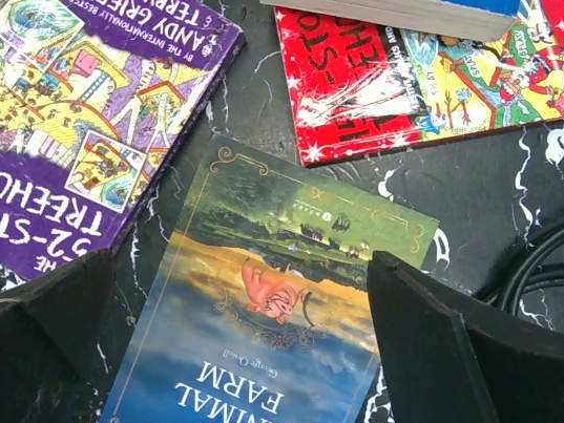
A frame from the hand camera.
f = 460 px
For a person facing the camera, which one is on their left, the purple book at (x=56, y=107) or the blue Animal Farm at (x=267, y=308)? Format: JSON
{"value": "the blue Animal Farm"}

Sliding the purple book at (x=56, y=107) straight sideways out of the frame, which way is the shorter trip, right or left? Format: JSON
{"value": "left"}

